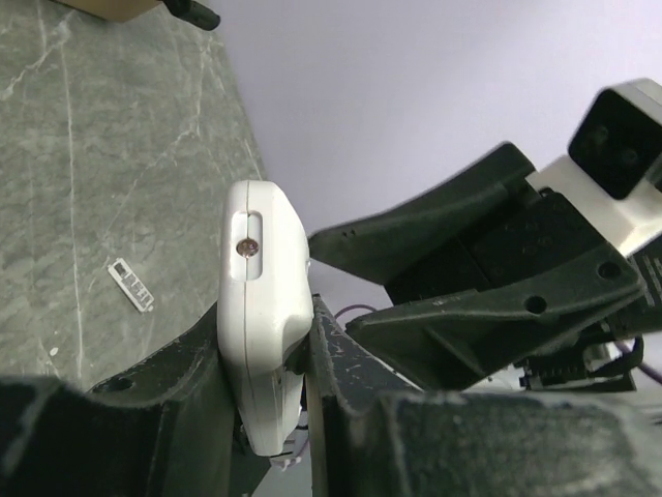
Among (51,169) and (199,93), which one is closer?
(51,169)

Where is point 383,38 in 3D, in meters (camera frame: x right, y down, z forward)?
(0.084, -0.342, 0.739)

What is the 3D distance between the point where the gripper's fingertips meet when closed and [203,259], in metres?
0.443

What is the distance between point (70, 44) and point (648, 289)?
53.7 cm

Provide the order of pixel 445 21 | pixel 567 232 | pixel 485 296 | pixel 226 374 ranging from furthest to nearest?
pixel 445 21
pixel 567 232
pixel 485 296
pixel 226 374

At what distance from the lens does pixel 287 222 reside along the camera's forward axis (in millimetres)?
106

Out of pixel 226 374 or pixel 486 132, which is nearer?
pixel 226 374

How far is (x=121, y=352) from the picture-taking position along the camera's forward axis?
40.8 cm

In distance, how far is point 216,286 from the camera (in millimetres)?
576

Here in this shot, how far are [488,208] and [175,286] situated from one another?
0.381 meters

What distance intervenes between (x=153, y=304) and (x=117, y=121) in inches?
8.22

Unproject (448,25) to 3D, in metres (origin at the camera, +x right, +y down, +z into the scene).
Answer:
(0.181, -0.346, 0.709)

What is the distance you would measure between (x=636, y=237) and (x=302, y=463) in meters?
0.576

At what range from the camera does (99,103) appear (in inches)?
18.21

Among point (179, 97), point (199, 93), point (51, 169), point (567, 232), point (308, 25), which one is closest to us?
point (567, 232)

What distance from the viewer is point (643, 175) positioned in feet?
0.673

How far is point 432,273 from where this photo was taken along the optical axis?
24.3 cm

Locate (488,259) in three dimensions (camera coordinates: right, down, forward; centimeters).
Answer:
(7.8, 0.6, 22.9)

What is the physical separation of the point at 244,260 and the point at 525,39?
2.405 feet

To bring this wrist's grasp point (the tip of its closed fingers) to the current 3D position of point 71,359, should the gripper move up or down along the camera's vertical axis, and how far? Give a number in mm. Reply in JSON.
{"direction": "down", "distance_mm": 76}

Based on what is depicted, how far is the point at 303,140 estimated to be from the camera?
81.3cm

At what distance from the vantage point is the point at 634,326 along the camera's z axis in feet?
0.852

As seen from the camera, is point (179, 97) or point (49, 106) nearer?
point (49, 106)

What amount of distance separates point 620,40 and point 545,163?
7.27 inches

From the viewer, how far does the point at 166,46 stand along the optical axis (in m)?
0.609

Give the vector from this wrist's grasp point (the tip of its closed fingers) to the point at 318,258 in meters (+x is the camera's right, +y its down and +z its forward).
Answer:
(0.012, -0.014, 0.057)

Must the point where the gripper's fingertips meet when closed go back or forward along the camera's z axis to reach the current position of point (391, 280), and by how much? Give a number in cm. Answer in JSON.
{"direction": "forward", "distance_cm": 10.1}
